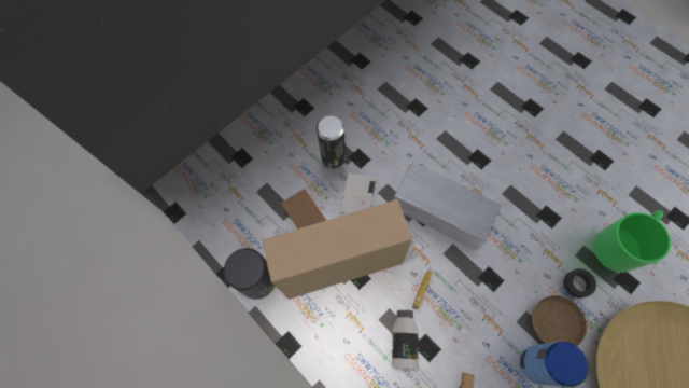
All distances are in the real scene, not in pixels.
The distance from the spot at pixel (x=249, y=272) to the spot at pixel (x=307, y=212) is 7.3 inches.
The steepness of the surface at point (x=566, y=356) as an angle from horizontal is 0 degrees.
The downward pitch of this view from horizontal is 68 degrees.
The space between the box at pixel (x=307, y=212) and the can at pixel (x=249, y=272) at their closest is 3.3 inches.
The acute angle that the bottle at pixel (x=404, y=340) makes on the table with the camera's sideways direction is 87 degrees.
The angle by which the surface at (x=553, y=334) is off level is 0 degrees.
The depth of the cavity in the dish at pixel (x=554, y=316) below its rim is 0.6 inches.
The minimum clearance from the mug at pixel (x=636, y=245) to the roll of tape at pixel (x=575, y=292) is 1.6 inches.
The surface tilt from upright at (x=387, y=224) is 90 degrees.
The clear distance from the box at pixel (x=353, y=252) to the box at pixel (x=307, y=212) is 1.5 inches.
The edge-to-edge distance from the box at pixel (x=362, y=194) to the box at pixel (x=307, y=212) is 1.0 inches.
